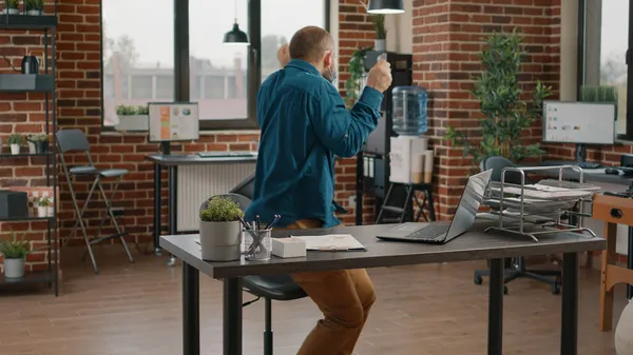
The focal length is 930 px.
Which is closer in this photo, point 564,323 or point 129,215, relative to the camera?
point 564,323

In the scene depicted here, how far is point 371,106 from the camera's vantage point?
11.5ft

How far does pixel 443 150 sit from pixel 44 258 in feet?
10.5

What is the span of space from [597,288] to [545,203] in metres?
3.38

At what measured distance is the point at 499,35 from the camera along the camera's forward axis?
23.9ft

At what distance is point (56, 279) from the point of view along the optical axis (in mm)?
6203

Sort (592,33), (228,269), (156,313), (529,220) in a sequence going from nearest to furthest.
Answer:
(228,269) → (529,220) → (156,313) → (592,33)

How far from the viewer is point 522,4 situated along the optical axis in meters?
7.67

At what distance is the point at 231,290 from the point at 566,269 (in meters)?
1.39

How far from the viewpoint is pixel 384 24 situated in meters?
8.41

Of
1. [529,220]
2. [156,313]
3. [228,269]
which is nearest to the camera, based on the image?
[228,269]

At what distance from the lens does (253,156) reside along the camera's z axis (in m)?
7.59

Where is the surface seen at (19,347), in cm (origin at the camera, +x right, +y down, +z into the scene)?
(-158, 91, 496)

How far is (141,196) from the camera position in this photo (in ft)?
26.6

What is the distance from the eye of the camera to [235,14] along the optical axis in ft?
27.6

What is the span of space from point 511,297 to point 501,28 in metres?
2.47

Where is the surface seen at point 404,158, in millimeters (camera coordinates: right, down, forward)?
(708, -153, 7461)

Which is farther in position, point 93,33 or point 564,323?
point 93,33

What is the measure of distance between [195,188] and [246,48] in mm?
1467

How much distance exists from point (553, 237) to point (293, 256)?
1.05 m

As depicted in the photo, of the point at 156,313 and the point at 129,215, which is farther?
the point at 129,215

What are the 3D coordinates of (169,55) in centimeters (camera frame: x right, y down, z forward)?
(-131, -109, 827)

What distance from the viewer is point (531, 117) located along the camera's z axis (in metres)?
7.65
